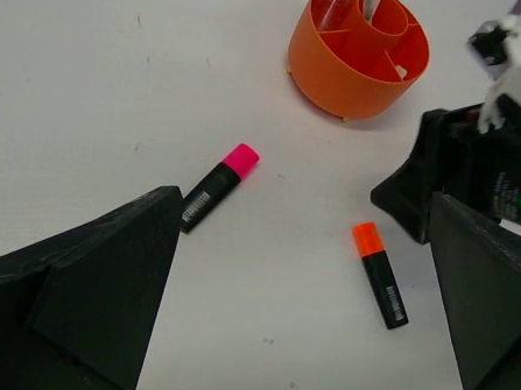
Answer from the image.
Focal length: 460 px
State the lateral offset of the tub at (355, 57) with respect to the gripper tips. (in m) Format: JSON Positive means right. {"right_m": 0.042}
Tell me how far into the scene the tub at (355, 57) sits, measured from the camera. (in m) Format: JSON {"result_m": 0.493}
